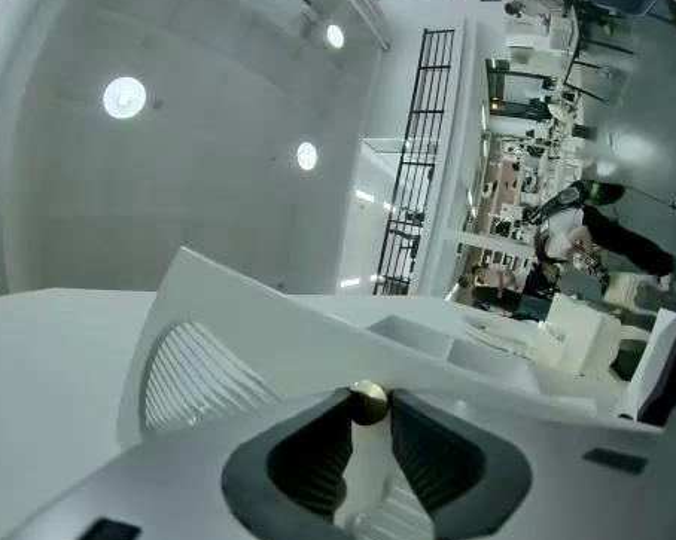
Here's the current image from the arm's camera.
How much distance lies between the point at (x=270, y=204) and the point at (x=502, y=171), point to point, in metres? Return JSON.

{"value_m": 5.43}

I need to know which of the point at (x=270, y=204) and the point at (x=496, y=207) is farther from the camera. Return JSON.

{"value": "point at (x=270, y=204)"}

distance camera the point at (x=438, y=84)
I need it in metres. Return JSON.

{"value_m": 4.22}

